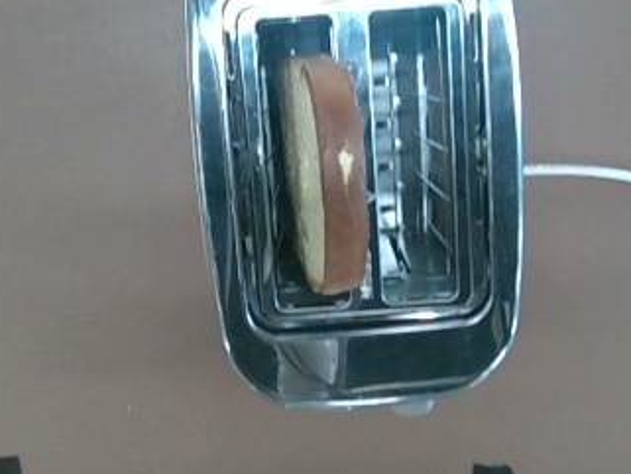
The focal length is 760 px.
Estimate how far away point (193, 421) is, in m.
0.57
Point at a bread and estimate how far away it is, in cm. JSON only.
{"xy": [325, 152], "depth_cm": 30.4}
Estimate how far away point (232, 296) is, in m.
0.37
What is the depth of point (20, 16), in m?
0.52
